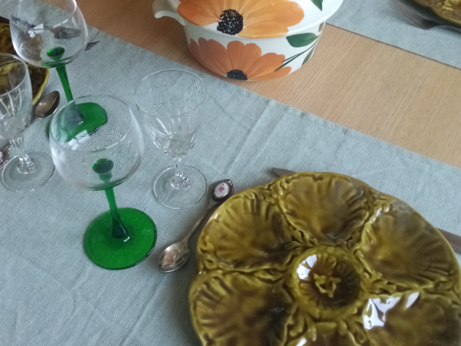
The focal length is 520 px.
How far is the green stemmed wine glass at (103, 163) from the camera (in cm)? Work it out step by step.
Edges: (82, 96), (125, 268)
True span parallel to the image plane ~ 15.9 cm
Span in the image = sqrt((125 - 82)**2 + (268 - 96)**2) = 177 px
Distance from the camera = focal length * true span / span in the image = 520 * 15.9 / 177 = 46.7 cm
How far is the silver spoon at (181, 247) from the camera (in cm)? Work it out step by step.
Edges: (231, 180), (163, 272)
True span parallel to the image plane ~ 11.5 cm
Span in the image = sqrt((231 - 163)**2 + (272 - 180)**2) = 114 px
Distance from the camera = focal length * true span / span in the image = 520 * 11.5 / 114 = 52.5 cm
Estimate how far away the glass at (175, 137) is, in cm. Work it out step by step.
Edges: (172, 69), (173, 208)
True span parallel to the image plane ~ 13.7 cm
Span in the image = sqrt((173 - 172)**2 + (208 - 69)**2) = 139 px
Distance from the camera = focal length * true span / span in the image = 520 * 13.7 / 139 = 51.3 cm
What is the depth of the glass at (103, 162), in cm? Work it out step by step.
Edges: (77, 97), (136, 264)
True span parallel to the image plane ~ 15.9 cm
Span in the image = sqrt((136 - 77)**2 + (264 - 97)**2) = 177 px
Distance from the camera = focal length * true span / span in the image = 520 * 15.9 / 177 = 46.7 cm
